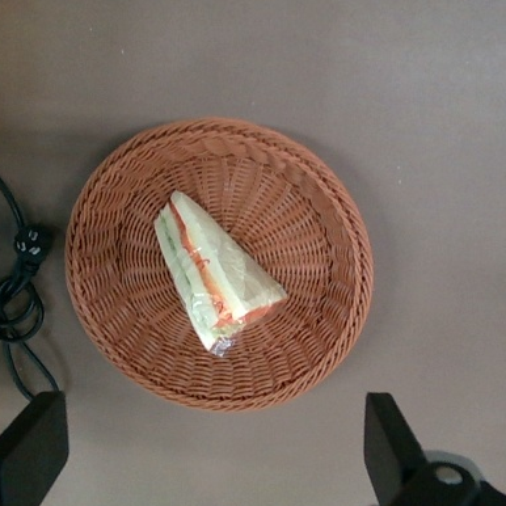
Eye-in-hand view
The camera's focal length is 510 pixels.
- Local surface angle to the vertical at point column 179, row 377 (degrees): 32
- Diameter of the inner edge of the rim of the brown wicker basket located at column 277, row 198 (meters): 0.275
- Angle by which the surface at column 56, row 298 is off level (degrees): 0
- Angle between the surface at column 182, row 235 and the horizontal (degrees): 49
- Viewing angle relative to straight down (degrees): 19
